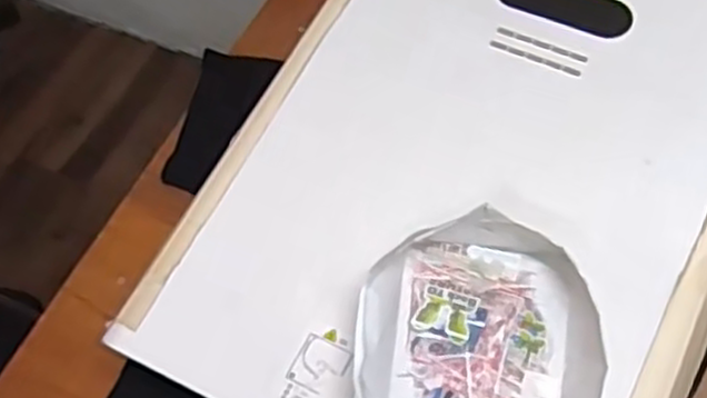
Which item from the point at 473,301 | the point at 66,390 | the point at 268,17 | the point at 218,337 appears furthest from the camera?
the point at 268,17

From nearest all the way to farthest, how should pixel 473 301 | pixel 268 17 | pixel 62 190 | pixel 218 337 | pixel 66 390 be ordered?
pixel 473 301 < pixel 218 337 < pixel 66 390 < pixel 268 17 < pixel 62 190

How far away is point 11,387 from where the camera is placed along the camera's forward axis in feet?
2.597

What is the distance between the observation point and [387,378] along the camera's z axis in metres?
0.553

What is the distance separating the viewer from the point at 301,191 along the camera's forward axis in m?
0.665

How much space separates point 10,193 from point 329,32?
1410 millimetres

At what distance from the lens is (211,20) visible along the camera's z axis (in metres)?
2.110

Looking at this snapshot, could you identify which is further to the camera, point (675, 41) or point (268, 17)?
point (268, 17)

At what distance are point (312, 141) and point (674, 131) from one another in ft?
0.965

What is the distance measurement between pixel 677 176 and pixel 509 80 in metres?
0.162

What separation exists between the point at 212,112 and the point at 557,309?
0.498 metres

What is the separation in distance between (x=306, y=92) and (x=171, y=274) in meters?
0.188

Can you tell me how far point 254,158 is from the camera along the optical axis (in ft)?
2.227

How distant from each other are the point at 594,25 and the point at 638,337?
27.4 centimetres

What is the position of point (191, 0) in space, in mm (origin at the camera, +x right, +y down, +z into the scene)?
(-403, -503, 2091)

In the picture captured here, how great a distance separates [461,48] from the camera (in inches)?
27.19

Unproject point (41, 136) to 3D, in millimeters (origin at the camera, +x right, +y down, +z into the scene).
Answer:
(-719, -147, 1968)

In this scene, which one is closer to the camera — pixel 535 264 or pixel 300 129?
pixel 535 264

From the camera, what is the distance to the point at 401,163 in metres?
0.671

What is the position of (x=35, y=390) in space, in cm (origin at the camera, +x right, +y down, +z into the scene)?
(-29.3, 17.8, 78.6)

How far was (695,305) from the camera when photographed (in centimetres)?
55.7

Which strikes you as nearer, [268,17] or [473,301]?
[473,301]

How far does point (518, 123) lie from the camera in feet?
2.159
